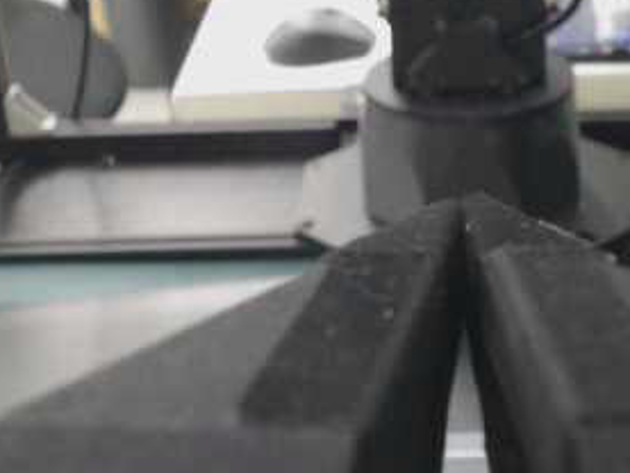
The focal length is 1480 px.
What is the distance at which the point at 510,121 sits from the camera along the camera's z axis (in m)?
0.662

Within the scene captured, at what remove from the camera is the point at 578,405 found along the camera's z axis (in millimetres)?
92

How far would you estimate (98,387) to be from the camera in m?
0.098

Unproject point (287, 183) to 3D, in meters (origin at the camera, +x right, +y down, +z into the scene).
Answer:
(-0.015, -0.030, 0.835)

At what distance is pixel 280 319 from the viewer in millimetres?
112

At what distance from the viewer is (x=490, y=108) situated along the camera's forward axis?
65.9 centimetres

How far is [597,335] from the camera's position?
0.105 metres

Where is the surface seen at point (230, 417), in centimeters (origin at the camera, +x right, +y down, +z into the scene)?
(-0.5, 1.1, 9.1)

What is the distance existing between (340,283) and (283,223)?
0.673m

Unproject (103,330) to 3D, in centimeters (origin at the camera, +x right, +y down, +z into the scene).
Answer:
(-9.5, 4.2, 68.0)

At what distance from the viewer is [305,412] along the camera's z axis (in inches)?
3.79

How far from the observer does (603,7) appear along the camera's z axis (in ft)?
4.169

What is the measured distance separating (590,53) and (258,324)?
3.543 feet

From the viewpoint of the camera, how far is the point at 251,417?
0.092 meters

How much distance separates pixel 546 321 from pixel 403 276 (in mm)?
26
